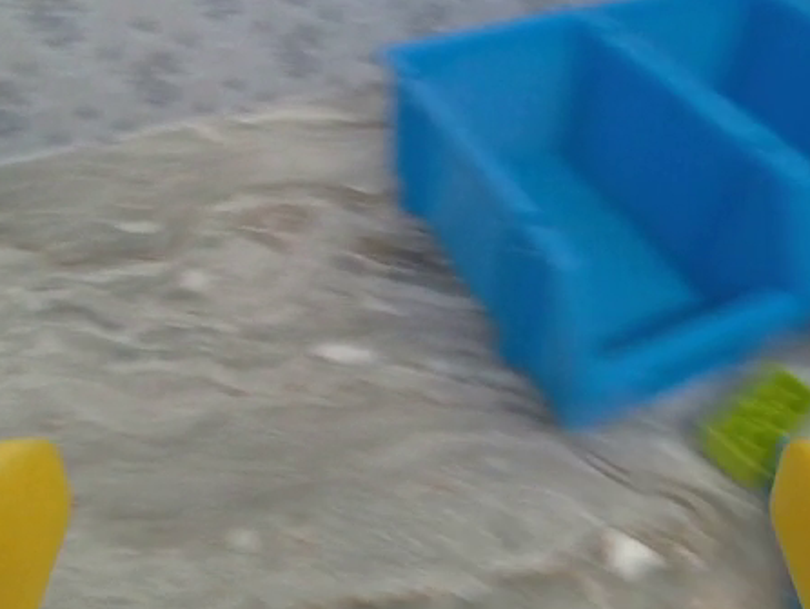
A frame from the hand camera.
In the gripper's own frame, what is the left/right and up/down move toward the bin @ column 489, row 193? right: 3.7 centimetres; down: 7.5 centimetres
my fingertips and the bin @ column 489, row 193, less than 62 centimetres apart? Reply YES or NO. YES
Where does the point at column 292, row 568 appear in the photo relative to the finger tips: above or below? below
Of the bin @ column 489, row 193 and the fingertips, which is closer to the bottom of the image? the fingertips
